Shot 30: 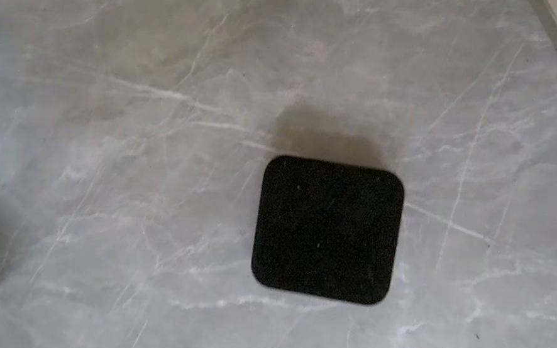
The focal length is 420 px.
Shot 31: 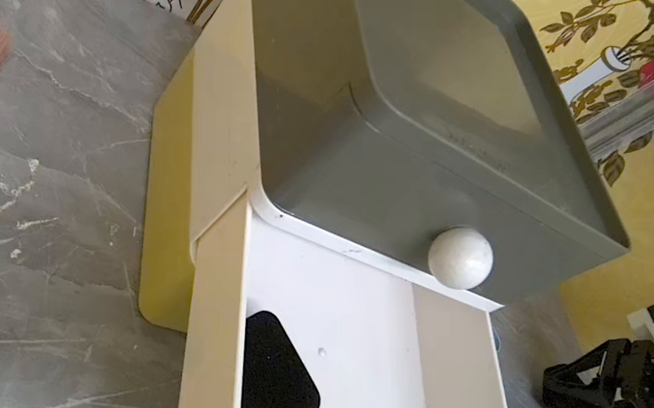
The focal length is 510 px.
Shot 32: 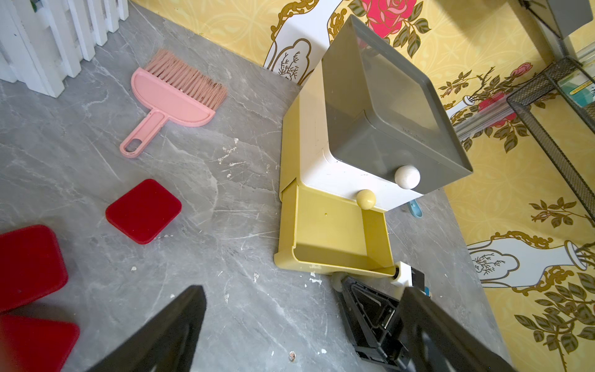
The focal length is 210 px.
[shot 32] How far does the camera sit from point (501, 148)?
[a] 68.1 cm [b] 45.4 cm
a

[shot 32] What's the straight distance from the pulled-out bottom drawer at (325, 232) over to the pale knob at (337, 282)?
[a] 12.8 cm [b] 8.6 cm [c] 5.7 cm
b

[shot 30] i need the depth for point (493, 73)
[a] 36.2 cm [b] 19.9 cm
b

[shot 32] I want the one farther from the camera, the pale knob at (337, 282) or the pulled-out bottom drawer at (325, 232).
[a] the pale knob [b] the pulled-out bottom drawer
b

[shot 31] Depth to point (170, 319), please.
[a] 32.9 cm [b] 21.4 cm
a

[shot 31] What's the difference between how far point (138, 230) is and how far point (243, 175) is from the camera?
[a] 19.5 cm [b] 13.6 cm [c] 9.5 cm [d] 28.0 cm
c

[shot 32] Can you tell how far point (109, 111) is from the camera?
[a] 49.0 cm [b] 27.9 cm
b

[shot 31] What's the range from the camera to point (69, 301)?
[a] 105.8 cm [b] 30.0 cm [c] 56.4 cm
b

